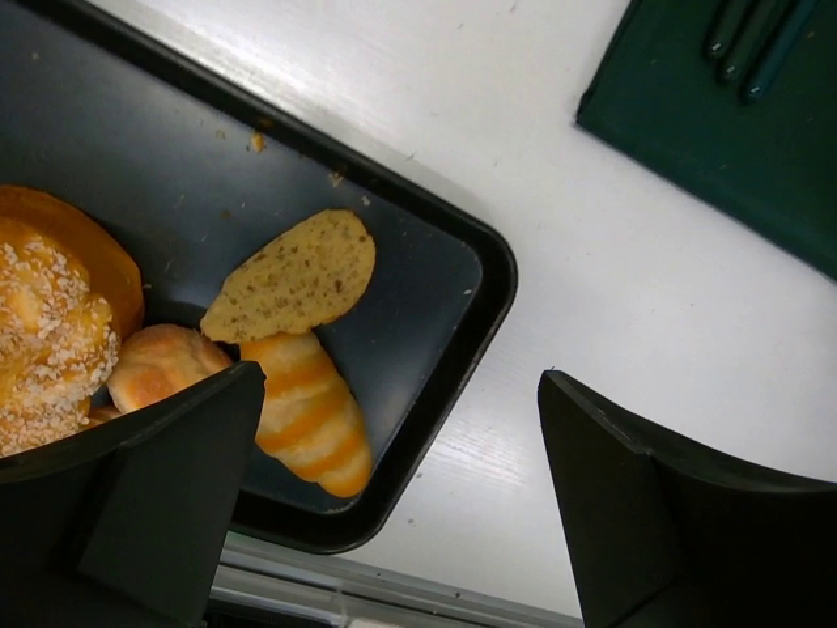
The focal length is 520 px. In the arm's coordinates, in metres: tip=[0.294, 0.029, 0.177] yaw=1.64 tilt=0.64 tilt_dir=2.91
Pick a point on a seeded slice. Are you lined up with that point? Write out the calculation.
Seeded slice: at (309, 275)
Where the gripper would land if lowered vertically: (357, 285)
Offset right in the picture ≈ -0.025 m
Offset up in the picture ≈ 0.005 m
Picture right, in the arm's axes = (cos(yaw), sin(yaw)) = (cos(1.64), sin(1.64)) = (-0.069, 0.998)
Picture up, in the arm's axes = (-sin(yaw), cos(yaw)) = (-0.998, -0.069)
Move = offset right · picture right + offset up · picture up = -0.025 · (-0.069, 0.998) + 0.005 · (-0.998, -0.069) = (-0.003, -0.025) m
Goal = tip + move = (0.294, 0.029) + (-0.003, -0.025) = (0.291, 0.004) m
Distance to move = √((-0.003)² + (-0.025)²) = 0.025 m
Lined up (within 0.02 m)? 0.025 ≥ 0.02, so no
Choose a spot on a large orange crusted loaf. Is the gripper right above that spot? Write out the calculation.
Large orange crusted loaf: at (311, 428)
Where the gripper would land if lowered vertically: (357, 285)
Offset right in the picture ≈ -0.028 m
Offset up in the picture ≈ -0.083 m
Picture right, in the arm's axes = (cos(yaw), sin(yaw)) = (cos(1.64), sin(1.64)) = (-0.069, 0.998)
Picture up, in the arm's axes = (-sin(yaw), cos(yaw)) = (-0.998, -0.069)
Move = offset right · picture right + offset up · picture up = -0.028 · (-0.069, 0.998) + (-0.083) · (-0.998, -0.069) = (0.085, -0.022) m
Goal = tip + move = (0.294, 0.029) + (0.085, -0.022) = (0.379, 0.007) m
Distance to move = √(0.085² + (-0.022)²) = 0.088 m
Lined up (within 0.02 m)? 0.088 ≥ 0.02, so no
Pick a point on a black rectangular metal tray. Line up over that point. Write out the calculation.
Black rectangular metal tray: at (118, 124)
Where the gripper would land if lowered vertically: (357, 285)
Offset right in the picture ≈ -0.116 m
Offset up in the picture ≈ 0.080 m
Picture right, in the arm's axes = (cos(yaw), sin(yaw)) = (cos(1.64), sin(1.64)) = (-0.069, 0.998)
Picture up, in the arm's axes = (-sin(yaw), cos(yaw)) = (-0.998, -0.069)
Move = offset right · picture right + offset up · picture up = -0.116 · (-0.069, 0.998) + 0.080 · (-0.998, -0.069) = (-0.072, -0.121) m
Goal = tip + move = (0.294, 0.029) + (-0.072, -0.121) = (0.222, -0.092) m
Distance to move = √((-0.072)² + (-0.121)²) = 0.141 m
Lined up already (within 0.02 m)? 0.141 ≥ 0.02, so no
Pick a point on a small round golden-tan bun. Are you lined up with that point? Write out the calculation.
Small round golden-tan bun: at (164, 359)
Where the gripper would land if lowered vertically: (357, 285)
Offset right in the picture ≈ -0.100 m
Offset up in the picture ≈ -0.034 m
Picture right, in the arm's axes = (cos(yaw), sin(yaw)) = (cos(1.64), sin(1.64)) = (-0.069, 0.998)
Picture up, in the arm's axes = (-sin(yaw), cos(yaw)) = (-0.998, -0.069)
Move = offset right · picture right + offset up · picture up = -0.100 · (-0.069, 0.998) + (-0.034) · (-0.998, -0.069) = (0.041, -0.097) m
Goal = tip + move = (0.294, 0.029) + (0.041, -0.097) = (0.335, -0.068) m
Distance to move = √(0.041² + (-0.097)²) = 0.105 m
Lined up (within 0.02 m)? 0.105 ≥ 0.02, so no
